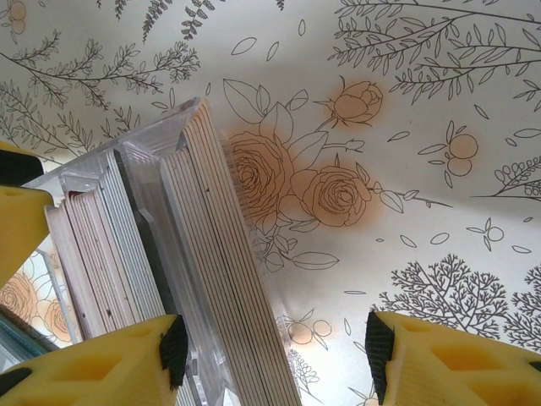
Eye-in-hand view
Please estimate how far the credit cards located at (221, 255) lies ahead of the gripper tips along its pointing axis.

About 1.5 centimetres.

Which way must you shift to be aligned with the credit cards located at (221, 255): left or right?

Left.

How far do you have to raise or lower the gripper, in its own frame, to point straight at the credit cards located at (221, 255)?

Up 1.5 centimetres.

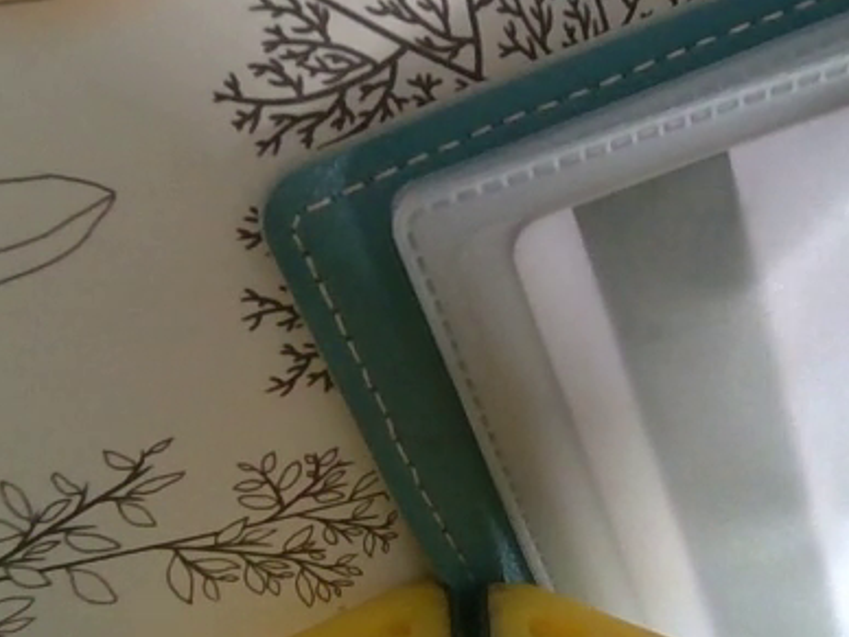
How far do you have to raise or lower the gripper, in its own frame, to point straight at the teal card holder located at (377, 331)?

Up 3.6 centimetres.

